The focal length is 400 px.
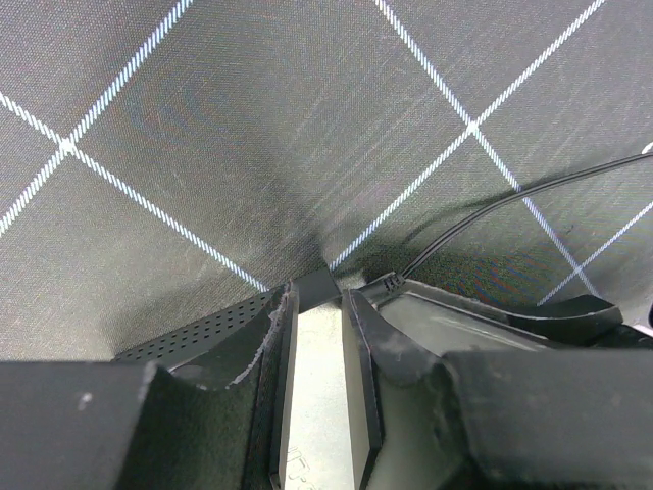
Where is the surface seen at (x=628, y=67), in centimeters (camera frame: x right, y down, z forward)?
(12.6, -7.5, 16.7)

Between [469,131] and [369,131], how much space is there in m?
0.043

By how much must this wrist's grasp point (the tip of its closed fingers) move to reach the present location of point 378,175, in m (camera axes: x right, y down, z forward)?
(0.024, -0.047, 0.013)

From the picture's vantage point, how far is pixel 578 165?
0.595 ft

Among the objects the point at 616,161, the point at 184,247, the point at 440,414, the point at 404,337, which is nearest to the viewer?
the point at 440,414

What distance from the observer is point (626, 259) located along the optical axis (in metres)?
0.212

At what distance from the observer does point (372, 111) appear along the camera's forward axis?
15.1cm

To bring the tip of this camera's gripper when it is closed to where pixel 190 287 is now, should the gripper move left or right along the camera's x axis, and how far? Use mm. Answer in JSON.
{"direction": "left", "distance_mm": 53}

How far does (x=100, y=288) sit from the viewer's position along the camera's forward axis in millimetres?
156

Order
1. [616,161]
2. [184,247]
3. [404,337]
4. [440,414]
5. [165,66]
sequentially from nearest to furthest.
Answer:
1. [440,414]
2. [404,337]
3. [165,66]
4. [184,247]
5. [616,161]

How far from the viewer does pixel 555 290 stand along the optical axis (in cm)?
20.9

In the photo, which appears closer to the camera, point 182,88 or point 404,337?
point 404,337

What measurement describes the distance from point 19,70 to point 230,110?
6.4 centimetres

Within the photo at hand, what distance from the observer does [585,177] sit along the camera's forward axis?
18.4 centimetres

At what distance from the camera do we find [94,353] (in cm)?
16.6

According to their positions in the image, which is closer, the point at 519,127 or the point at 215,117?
the point at 215,117

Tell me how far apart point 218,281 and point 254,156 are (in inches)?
2.11

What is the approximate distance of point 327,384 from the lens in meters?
0.199

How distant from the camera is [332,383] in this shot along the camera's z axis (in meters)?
0.200

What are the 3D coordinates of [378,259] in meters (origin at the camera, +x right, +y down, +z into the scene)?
(0.022, 0.006, 0.178)

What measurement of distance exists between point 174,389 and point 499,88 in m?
0.166

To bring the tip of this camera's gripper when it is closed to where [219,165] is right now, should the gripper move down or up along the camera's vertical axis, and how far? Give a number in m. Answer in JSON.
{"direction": "up", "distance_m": 0.048}

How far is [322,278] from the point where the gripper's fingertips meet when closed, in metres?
0.016

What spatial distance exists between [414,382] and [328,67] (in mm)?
126

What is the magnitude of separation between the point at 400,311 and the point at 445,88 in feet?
0.286

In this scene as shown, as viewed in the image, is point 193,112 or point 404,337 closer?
point 404,337

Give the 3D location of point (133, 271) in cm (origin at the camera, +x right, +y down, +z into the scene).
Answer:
(-7.6, 0.9, 15.6)
